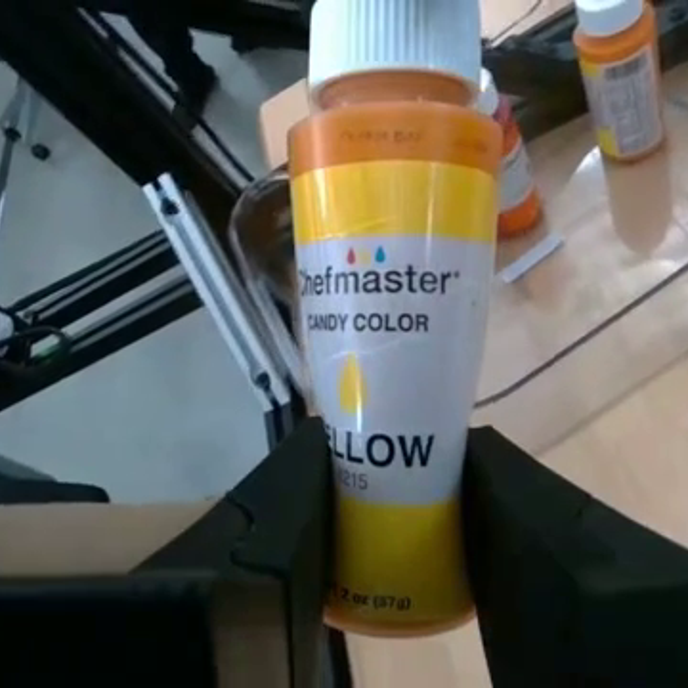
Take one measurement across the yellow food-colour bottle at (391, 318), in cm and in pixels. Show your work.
True size ≈ 2.8 cm
Edges: (299, 318), (486, 318)
Size in the image = 486 − 299 = 187 px
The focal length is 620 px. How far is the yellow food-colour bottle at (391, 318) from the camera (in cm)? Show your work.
Distance from the camera = focal length × true size / size in the image = 620 × 2.8 / 187 = 9.3 cm
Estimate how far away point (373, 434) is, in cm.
8.6
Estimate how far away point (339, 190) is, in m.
0.086
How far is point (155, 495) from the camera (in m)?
1.489
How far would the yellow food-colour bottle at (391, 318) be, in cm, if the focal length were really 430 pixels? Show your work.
Distance from the camera = focal length × true size / size in the image = 430 × 2.8 / 187 = 6.4 cm
